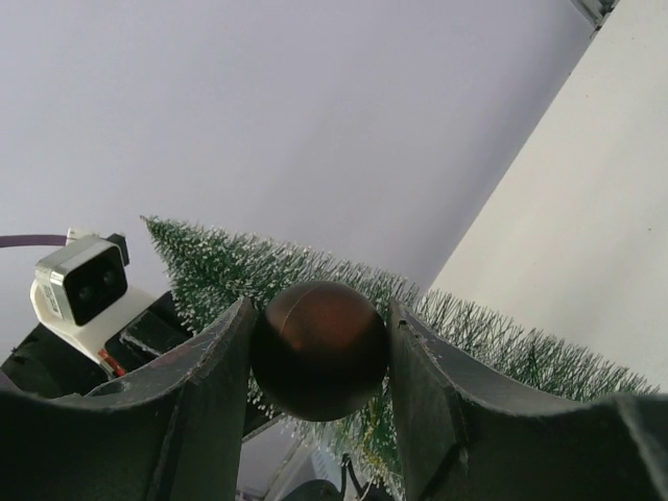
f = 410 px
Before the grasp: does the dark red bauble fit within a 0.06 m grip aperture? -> Yes.
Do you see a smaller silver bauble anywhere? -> No.
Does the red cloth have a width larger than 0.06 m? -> Red cloth not found.
